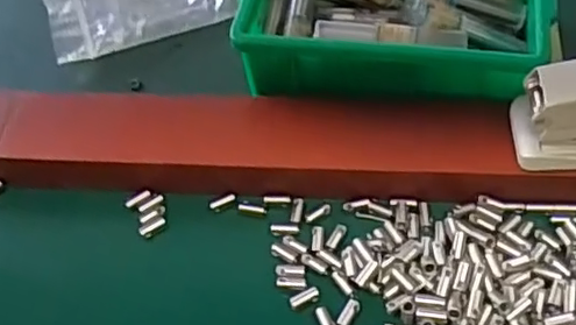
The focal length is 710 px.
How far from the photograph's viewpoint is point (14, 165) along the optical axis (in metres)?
0.354

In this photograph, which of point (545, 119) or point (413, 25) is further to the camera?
point (413, 25)

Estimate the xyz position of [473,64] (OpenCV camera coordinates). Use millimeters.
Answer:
(85, -45, 321)

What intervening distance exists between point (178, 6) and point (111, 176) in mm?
120

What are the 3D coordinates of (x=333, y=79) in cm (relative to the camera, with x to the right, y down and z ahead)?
(2.2, -3.9, 33.9)

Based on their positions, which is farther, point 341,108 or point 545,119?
point 341,108

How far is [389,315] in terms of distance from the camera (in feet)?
0.962

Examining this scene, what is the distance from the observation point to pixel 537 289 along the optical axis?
0.284 metres

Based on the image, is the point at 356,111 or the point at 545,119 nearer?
the point at 545,119

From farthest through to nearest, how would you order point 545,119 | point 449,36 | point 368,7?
point 368,7, point 449,36, point 545,119

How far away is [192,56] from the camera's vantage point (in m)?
0.398

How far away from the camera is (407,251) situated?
12.04 inches

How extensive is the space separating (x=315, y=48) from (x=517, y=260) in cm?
13.1

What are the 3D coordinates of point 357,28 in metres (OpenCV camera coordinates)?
(0.032, -0.062, 0.329)

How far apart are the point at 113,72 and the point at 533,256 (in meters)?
0.238

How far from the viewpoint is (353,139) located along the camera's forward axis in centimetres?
33.6

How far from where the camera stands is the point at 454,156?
0.320m

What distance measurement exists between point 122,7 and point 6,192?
12.7 centimetres

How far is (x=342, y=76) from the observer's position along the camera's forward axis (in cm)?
33.7

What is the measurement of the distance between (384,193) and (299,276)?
0.182ft

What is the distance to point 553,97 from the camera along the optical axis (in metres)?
0.278

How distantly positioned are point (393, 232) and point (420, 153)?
40 millimetres

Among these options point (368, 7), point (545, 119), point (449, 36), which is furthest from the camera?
point (368, 7)
